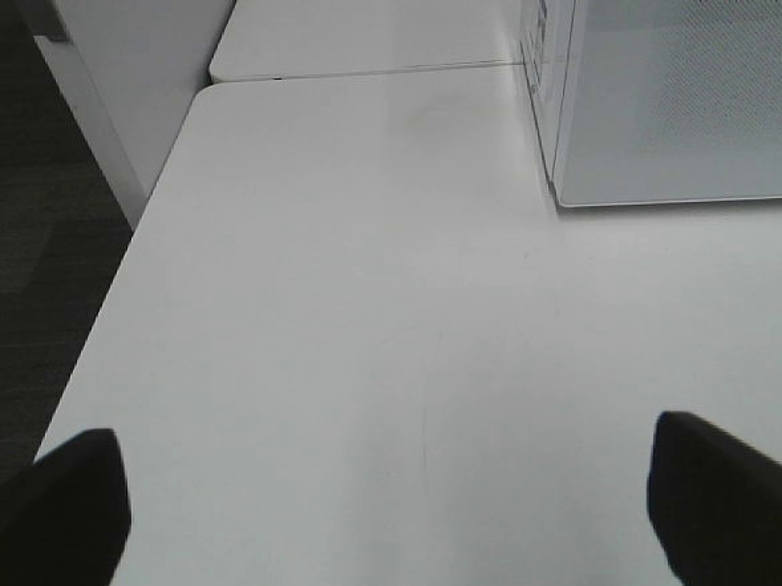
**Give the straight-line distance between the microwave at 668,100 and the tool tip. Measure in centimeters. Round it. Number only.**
41

